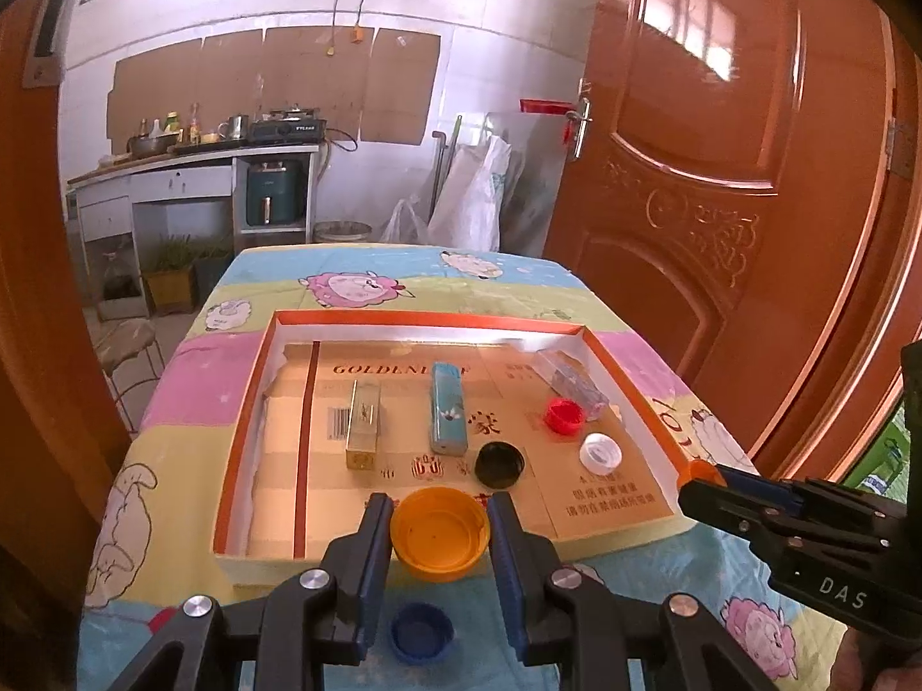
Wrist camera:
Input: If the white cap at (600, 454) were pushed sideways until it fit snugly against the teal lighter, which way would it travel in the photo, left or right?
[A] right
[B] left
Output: B
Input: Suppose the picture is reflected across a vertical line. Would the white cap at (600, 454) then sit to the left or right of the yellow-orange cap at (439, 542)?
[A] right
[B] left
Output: B
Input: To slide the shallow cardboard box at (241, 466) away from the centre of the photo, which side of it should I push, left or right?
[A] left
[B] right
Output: B
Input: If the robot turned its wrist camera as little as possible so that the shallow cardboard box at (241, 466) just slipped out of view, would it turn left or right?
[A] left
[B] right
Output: B
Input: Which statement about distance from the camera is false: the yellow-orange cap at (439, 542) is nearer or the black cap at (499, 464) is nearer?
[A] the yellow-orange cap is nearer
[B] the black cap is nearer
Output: B
